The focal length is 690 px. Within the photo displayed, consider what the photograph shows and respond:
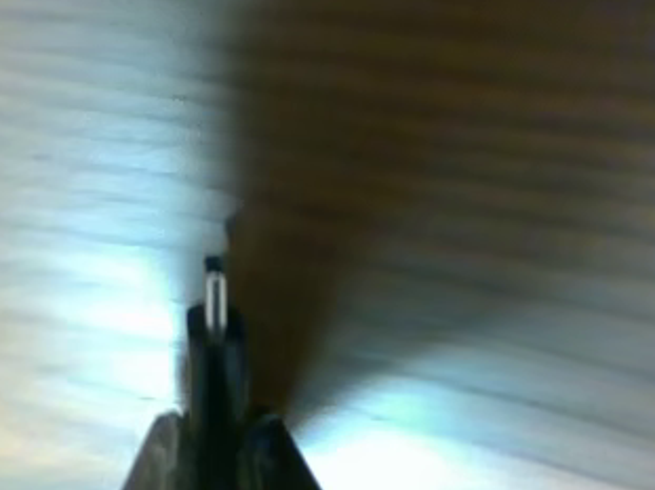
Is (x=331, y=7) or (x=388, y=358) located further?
(x=388, y=358)

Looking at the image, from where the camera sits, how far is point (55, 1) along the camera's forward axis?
69 millimetres

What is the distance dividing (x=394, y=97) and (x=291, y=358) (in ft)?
0.12

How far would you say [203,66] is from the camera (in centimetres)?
7.2

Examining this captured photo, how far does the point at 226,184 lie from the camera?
0.260 ft

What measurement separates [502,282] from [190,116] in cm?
4.0

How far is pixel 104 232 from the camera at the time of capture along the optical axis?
0.08m

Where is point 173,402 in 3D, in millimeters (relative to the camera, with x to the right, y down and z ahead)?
(-23, 23, 99)

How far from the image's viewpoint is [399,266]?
0.272ft

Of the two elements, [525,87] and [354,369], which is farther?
[354,369]

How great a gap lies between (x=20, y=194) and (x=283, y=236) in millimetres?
34

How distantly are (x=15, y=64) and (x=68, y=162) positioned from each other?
1.3 cm

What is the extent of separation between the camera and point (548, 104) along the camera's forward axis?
0.235 feet

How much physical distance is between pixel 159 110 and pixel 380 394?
47mm

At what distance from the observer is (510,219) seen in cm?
7.9

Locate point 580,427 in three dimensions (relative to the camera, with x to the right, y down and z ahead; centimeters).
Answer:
(3.0, 2.3, 9.2)

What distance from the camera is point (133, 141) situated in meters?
0.08

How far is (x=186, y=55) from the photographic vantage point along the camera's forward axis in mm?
71

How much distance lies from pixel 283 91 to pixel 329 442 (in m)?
0.05

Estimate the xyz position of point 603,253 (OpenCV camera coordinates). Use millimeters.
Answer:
(29, 1, 80)
